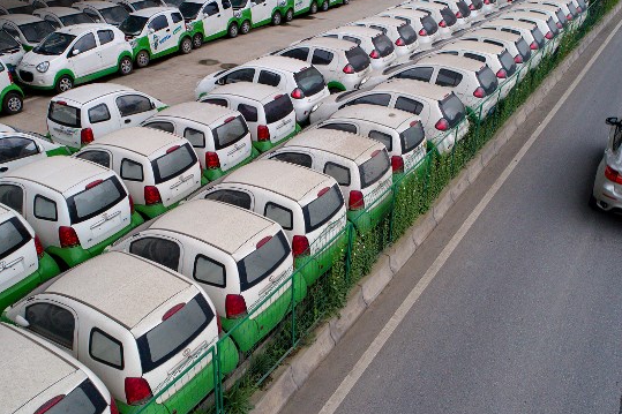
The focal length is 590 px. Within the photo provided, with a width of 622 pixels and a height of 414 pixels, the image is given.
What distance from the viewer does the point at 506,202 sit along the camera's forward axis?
10972 mm

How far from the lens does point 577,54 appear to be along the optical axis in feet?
65.7

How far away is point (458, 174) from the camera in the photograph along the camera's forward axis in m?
11.4

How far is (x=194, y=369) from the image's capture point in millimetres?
5661

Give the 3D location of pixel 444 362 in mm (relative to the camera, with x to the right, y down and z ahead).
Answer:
(1635, 1903, 7235)

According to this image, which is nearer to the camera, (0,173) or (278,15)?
(0,173)

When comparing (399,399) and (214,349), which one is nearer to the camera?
(214,349)

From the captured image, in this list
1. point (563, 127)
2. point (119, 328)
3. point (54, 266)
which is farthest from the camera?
point (563, 127)

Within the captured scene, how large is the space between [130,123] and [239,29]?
12019mm

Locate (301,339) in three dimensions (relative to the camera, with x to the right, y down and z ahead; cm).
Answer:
(-11, 162, 720)

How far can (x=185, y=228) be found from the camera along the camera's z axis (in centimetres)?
683

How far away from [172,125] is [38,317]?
5.28 m

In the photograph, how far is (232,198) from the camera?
788cm

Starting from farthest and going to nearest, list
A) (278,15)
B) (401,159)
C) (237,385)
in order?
(278,15)
(401,159)
(237,385)

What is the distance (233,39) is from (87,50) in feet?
22.6

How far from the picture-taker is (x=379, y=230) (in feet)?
29.3

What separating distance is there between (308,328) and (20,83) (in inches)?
509

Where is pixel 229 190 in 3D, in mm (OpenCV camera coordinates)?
(-1102, -218, 7929)

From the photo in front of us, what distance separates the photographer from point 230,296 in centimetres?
641

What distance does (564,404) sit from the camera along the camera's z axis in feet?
21.9

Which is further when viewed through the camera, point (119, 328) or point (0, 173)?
point (0, 173)

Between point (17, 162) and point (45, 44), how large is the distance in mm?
7833

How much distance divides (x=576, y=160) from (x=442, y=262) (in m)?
5.29
